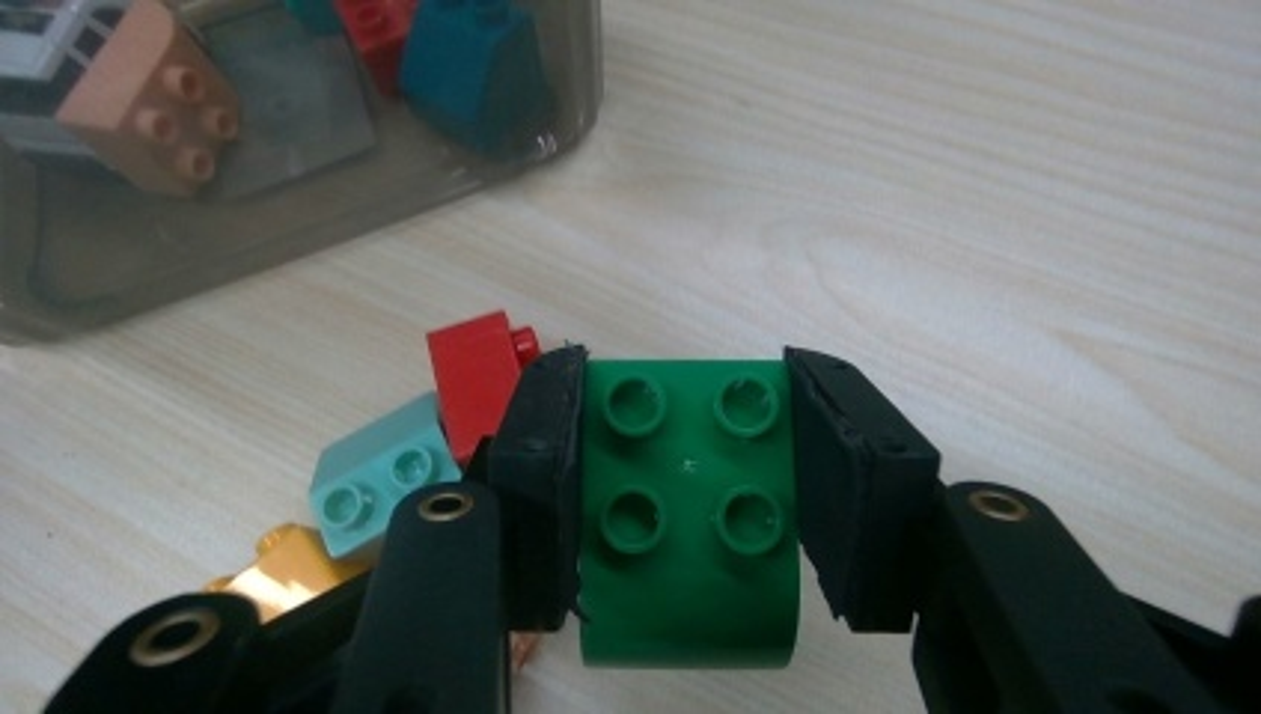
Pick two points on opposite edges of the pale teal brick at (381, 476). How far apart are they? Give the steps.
Physical size: about 3.0 cm
Opposite edges: (312, 516), (444, 442)
Apparent size = sqrt((444 - 312)^2 + (516 - 442)^2) = 151 px
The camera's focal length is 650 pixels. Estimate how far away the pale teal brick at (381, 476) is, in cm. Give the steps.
Depth = focal length * physical size / apparent size = 650 * 3.0 / 151 = 12.9 cm
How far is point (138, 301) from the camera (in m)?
0.19
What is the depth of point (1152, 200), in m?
0.18
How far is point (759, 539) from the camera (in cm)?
8.9
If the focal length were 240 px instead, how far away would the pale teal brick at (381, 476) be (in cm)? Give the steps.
Depth = focal length * physical size / apparent size = 240 * 3.0 / 151 = 4.8 cm
